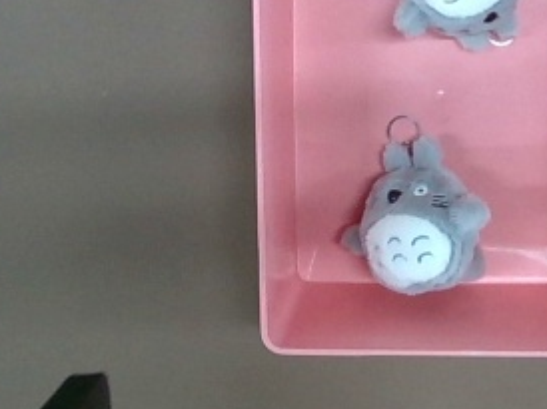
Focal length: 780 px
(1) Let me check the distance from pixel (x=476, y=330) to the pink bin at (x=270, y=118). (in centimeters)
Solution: 20.6 centimeters.
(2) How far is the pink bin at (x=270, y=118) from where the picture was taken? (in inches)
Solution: 20.5 inches.
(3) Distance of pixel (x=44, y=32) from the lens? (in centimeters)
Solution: 60.4 centimeters.
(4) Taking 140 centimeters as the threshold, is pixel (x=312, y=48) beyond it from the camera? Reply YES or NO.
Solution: NO.
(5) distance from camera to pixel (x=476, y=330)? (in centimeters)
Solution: 54.3 centimeters.
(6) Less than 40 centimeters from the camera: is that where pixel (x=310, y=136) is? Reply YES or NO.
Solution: NO.
